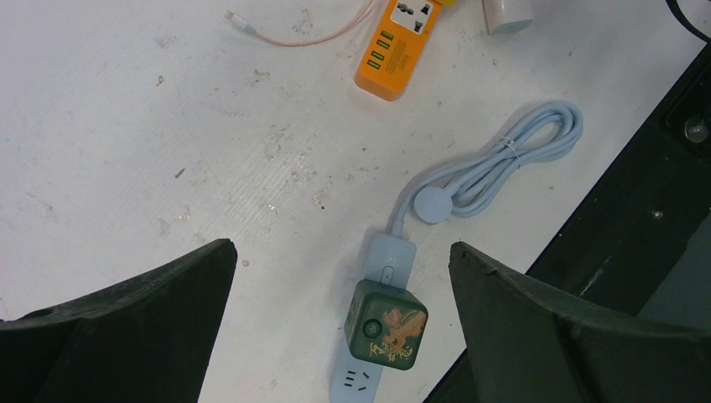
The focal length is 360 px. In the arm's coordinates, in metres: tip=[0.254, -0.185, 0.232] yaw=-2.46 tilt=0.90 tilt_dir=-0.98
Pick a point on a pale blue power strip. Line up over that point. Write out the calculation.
Pale blue power strip: at (387, 256)
Where the gripper would land: (324, 223)
Error right in the image ≈ 0.061 m
Error up in the image ≈ -0.030 m
Image right, in the arm's axes = (cos(yaw), sin(yaw)) = (cos(-2.46), sin(-2.46)) = (-0.777, -0.630)
Image up, in the arm's axes = (-sin(yaw), cos(yaw)) = (0.630, -0.777)
Move = error right × image right + error up × image up = 0.061 × (-0.777, -0.630) + (-0.030) × (0.630, -0.777) = (-0.066, -0.015) m
Target = tip + move = (0.254, -0.185) + (-0.066, -0.015) = (0.188, -0.200) m
Length of the move = √((-0.066)² + (-0.015)²) = 0.068 m
Lined up to begin with (within 0.02 m)? 0.068 ≥ 0.02, so no
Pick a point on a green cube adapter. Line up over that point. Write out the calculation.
Green cube adapter: at (386, 322)
Where the gripper would land: (324, 223)
Error right in the image ≈ 0.048 m
Error up in the image ≈ -0.075 m
Image right, in the arm's axes = (cos(yaw), sin(yaw)) = (cos(-2.46), sin(-2.46)) = (-0.777, -0.630)
Image up, in the arm's axes = (-sin(yaw), cos(yaw)) = (0.630, -0.777)
Move = error right × image right + error up × image up = 0.048 × (-0.777, -0.630) + (-0.075) × (0.630, -0.777) = (-0.085, 0.028) m
Target = tip + move = (0.254, -0.185) + (-0.085, 0.028) = (0.169, -0.157) m
Length of the move = √((-0.085)² + 0.028²) = 0.089 m
Lined up to begin with (within 0.02 m)? 0.089 ≥ 0.02, so no
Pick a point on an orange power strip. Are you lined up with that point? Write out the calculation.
Orange power strip: at (395, 50)
Where the gripper would land: (324, 223)
Error right in the image ≈ 0.064 m
Error up in the image ≈ 0.167 m
Image right, in the arm's axes = (cos(yaw), sin(yaw)) = (cos(-2.46), sin(-2.46)) = (-0.777, -0.630)
Image up, in the arm's axes = (-sin(yaw), cos(yaw)) = (0.630, -0.777)
Move = error right × image right + error up × image up = 0.064 × (-0.777, -0.630) + 0.167 × (0.630, -0.777) = (0.055, -0.170) m
Target = tip + move = (0.254, -0.185) + (0.055, -0.170) = (0.309, -0.355) m
Length of the move = √(0.055² + (-0.170)²) = 0.179 m
Lined up (within 0.02 m)? 0.179 ≥ 0.02, so no
